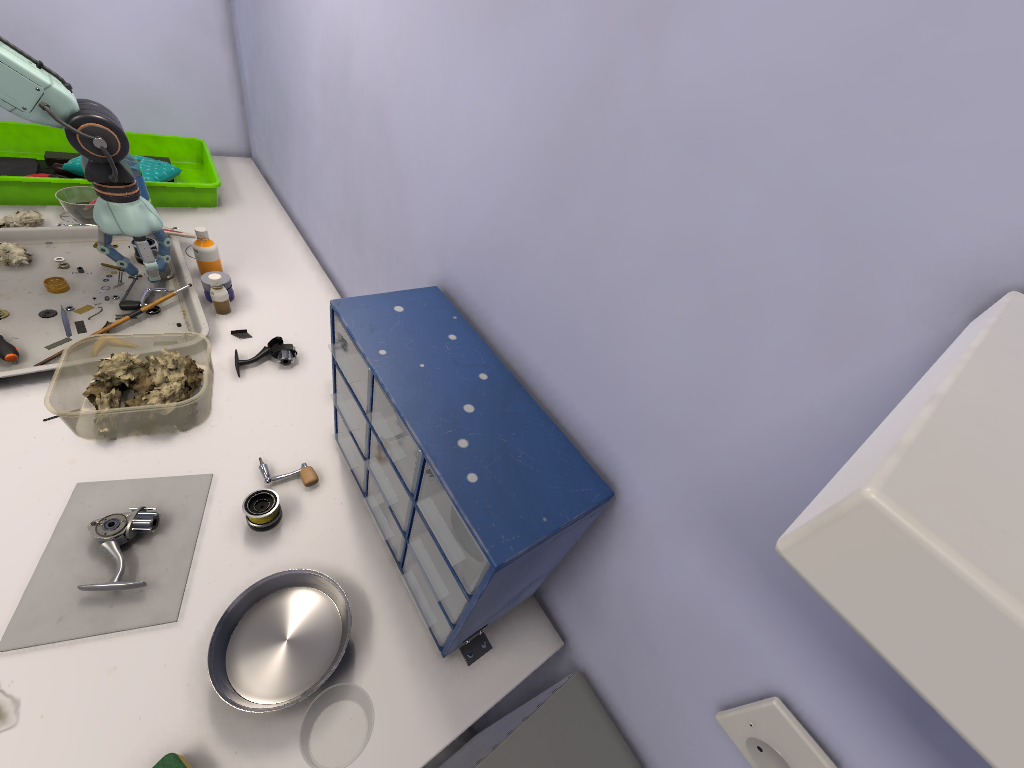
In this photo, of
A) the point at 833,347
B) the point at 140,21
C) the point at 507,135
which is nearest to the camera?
the point at 833,347

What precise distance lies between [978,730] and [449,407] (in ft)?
1.41

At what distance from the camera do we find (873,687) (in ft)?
0.97

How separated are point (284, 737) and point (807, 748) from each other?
1.697 ft

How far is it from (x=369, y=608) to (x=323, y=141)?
2.922 feet

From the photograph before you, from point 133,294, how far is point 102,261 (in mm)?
139

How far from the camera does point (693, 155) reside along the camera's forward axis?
0.30m

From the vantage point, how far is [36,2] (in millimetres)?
987

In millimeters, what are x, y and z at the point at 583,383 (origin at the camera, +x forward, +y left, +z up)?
(445, -77, 1)

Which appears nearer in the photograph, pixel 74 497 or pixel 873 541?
pixel 873 541

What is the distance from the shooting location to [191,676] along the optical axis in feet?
1.56

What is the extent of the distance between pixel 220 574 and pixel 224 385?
0.35 metres

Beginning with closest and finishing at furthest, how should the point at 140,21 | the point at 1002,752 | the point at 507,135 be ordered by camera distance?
the point at 1002,752 → the point at 507,135 → the point at 140,21

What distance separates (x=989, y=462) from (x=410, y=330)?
0.52 meters

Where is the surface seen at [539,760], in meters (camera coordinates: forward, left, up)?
(0.512, -0.034, -0.466)

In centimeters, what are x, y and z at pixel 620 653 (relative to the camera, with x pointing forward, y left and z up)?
(51.5, -13.5, -33.5)

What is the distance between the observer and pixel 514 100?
0.42m

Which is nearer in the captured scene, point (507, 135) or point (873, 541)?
point (873, 541)

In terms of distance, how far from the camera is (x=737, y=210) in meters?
0.28

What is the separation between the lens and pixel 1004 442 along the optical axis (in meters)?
0.08

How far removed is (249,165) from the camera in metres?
1.39

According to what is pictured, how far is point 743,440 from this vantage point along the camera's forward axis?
323mm
